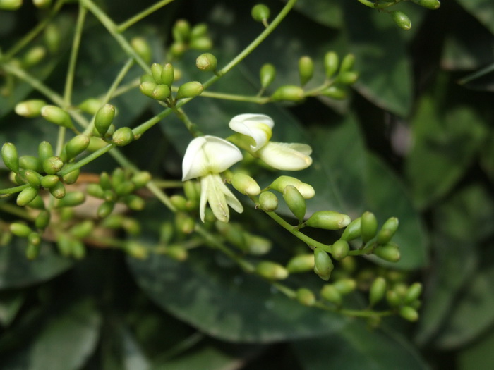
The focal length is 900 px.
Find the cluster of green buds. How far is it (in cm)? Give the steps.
Position in the image: (307, 73)
Edges: (261, 87), (357, 72)
Span in the image = sqrt((357 - 261)^2 + (87 - 72)^2) = 97 px
True span: about 1.8 cm
Depth = focal length * true span / span in the image = 900 * 1.8 / 97 = 16.7 cm
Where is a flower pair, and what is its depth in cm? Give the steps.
Position in the image: (229, 154)
Edges: (182, 180), (305, 144)
Span in the image = sqrt((305 - 182)^2 + (180 - 144)^2) = 128 px
True span: about 2.0 cm
Depth = focal length * true span / span in the image = 900 * 2.0 / 128 = 14.1 cm
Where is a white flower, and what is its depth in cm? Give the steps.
Position in the image: (209, 171)
Edges: (204, 136), (223, 221)
Span in the image = sqrt((223 - 204)^2 + (221 - 136)^2) = 87 px
True span: about 1.4 cm
Depth = focal length * true span / span in the image = 900 * 1.4 / 87 = 14.5 cm
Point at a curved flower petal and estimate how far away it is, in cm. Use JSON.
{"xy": [208, 156], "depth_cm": 14.2}
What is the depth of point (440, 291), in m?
0.203
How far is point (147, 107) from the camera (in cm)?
18.2
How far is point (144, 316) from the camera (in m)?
0.202
